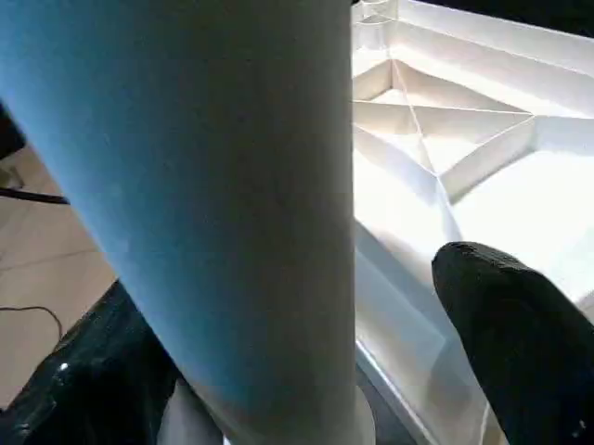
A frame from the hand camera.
Tell me the distance from the camera to point (508, 244). Answer in cm. Just the number.
=> 27.8
Is point (458, 138) out past 20 cm from the camera? True or false?
=> true
What's nearer the camera in this picture, point (428, 118) or point (427, 388)?
=> point (427, 388)
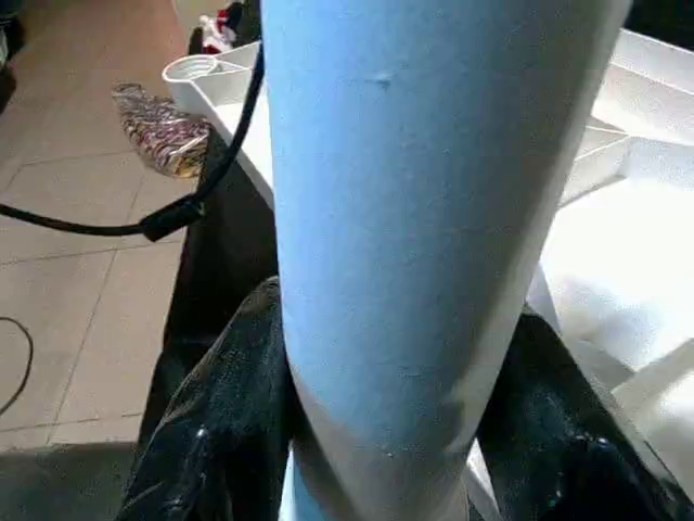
Tell me the distance from the camera to the leg at (413, 218). Answer in cm. Just the number.
=> 4.7
Is point (187, 485) out past 2.9 cm from the camera? True or false?
=> true
What's nearer the camera in this picture, point (501, 124) or point (486, 363)?
=> point (501, 124)
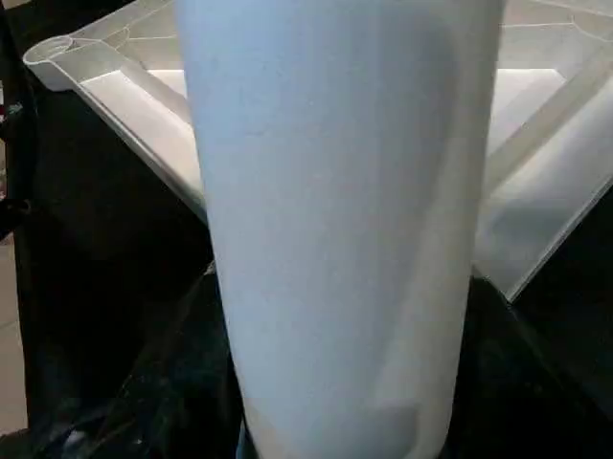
Tell me the distance from the camera to point (541, 124). Answer in cm. Just the number.
=> 22.5
Is the shaft at (335, 220) out past 2 cm from the camera? True or false?
=> true
What's nearer the camera in this picture, point (537, 151) or point (374, 172)?
=> point (374, 172)
